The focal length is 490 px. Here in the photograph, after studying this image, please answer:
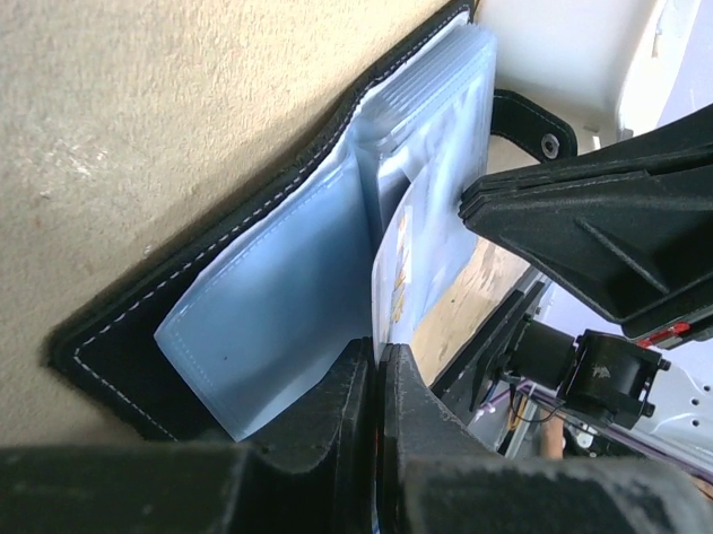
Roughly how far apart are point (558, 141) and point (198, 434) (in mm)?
155

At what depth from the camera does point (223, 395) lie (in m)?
0.117

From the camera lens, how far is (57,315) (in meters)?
0.087

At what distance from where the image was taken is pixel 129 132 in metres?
0.085

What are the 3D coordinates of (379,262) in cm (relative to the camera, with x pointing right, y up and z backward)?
(0.6, 0.1, -13.1)

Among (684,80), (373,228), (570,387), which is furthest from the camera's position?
(684,80)

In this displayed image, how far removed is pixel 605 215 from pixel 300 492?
0.150m

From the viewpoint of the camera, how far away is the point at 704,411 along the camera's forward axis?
15.99 inches

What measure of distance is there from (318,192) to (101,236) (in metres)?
0.046

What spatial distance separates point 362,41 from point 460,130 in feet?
0.135

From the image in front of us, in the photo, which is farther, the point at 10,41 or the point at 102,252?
the point at 102,252

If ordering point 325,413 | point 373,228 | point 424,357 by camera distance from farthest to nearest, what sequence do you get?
point 424,357 → point 373,228 → point 325,413

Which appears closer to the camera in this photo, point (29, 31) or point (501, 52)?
point (29, 31)

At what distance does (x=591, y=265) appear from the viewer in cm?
18.0

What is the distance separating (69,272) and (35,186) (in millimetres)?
16

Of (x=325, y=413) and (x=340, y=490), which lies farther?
(x=325, y=413)

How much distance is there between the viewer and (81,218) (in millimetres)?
84

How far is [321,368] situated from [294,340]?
2.3cm

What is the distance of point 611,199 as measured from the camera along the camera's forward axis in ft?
0.492

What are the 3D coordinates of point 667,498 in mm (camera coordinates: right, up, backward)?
(20, -15, -29)

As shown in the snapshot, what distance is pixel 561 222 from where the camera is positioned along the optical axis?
0.163 metres

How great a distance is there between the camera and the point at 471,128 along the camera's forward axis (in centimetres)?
15.5

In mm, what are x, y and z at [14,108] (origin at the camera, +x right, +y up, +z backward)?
(-46, 21, -71)
